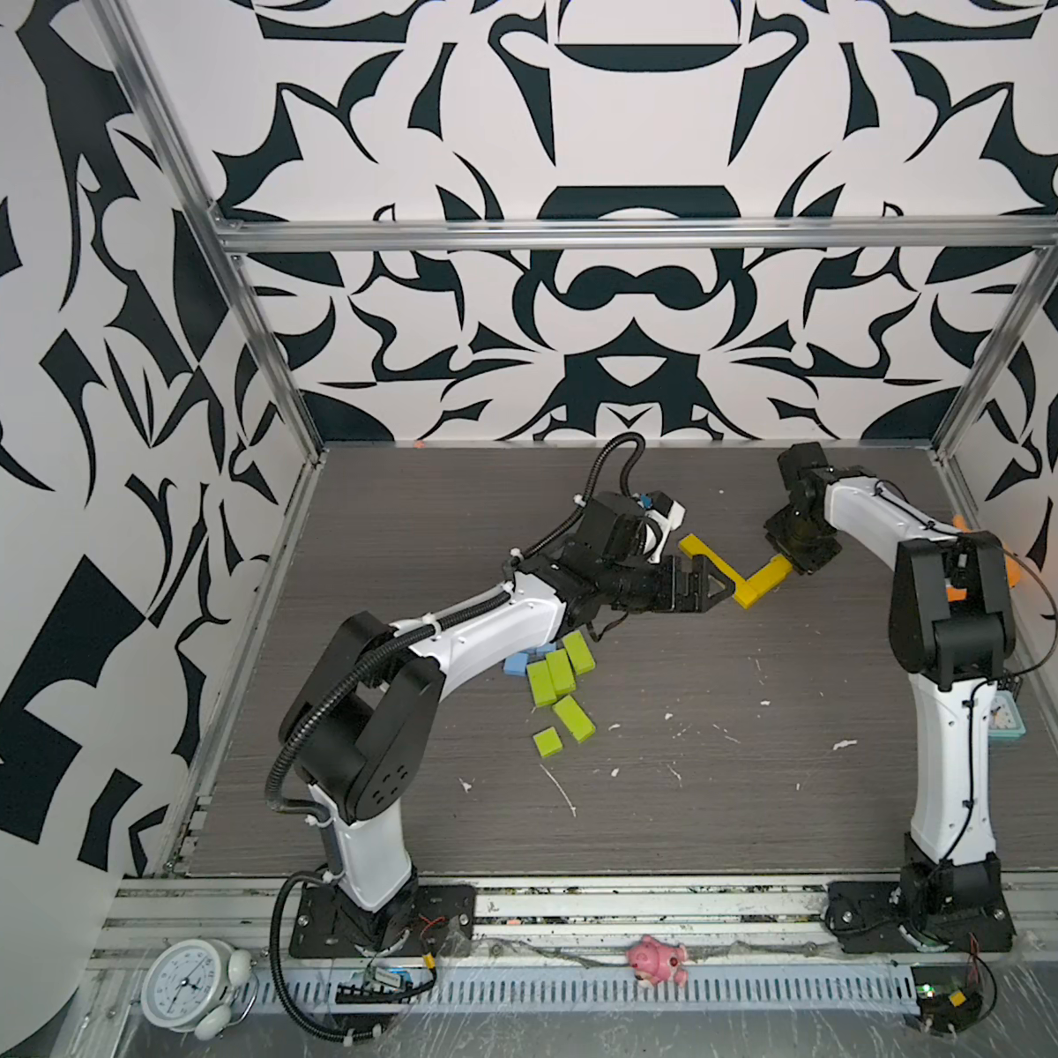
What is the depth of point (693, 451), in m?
1.235
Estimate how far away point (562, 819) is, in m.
0.834
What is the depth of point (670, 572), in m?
0.766
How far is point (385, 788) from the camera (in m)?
0.488
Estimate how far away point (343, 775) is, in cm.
47.5
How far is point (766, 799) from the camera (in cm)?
84.0
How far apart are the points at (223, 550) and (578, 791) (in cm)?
63.5
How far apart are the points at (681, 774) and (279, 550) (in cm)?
76.7
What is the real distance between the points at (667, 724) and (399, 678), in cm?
51.5
